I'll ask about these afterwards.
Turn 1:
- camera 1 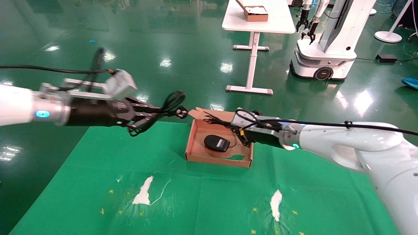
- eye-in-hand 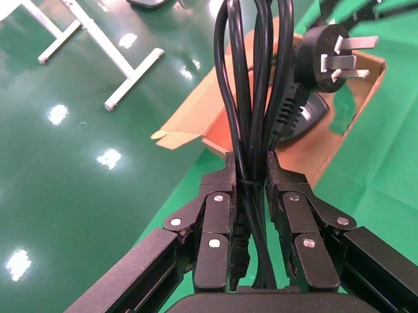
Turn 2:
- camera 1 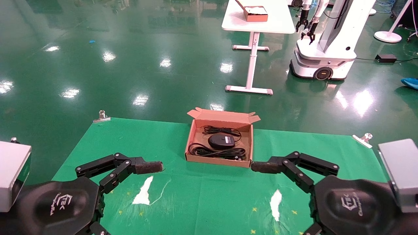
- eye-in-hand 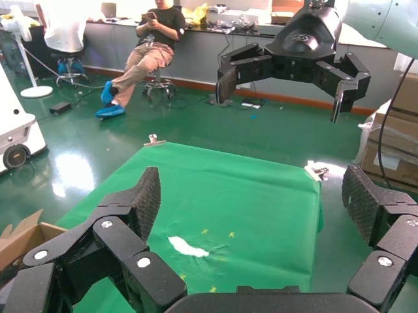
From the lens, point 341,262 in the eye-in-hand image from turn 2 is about 151.0 centimeters away.
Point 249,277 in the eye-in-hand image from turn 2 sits 54.9 centimeters from the camera.
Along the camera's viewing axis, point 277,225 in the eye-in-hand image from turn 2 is 65.7 centimeters out.
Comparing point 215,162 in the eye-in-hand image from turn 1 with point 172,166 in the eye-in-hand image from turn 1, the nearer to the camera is point 215,162 in the eye-in-hand image from turn 1.
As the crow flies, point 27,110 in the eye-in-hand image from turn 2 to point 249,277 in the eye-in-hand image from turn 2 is 359.1 centimeters.
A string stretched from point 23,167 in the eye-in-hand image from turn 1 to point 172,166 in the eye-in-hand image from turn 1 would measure 89.0 centimeters.
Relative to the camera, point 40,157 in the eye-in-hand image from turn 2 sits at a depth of 254.7 centimeters.
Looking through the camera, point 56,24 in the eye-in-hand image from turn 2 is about 350.7 centimeters away.
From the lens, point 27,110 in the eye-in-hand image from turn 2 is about 336.4 centimeters away.
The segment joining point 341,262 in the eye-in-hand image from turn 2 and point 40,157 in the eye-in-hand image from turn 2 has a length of 247.3 centimeters.
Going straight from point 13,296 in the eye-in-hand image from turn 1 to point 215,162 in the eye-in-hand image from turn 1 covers 130.8 centimeters.
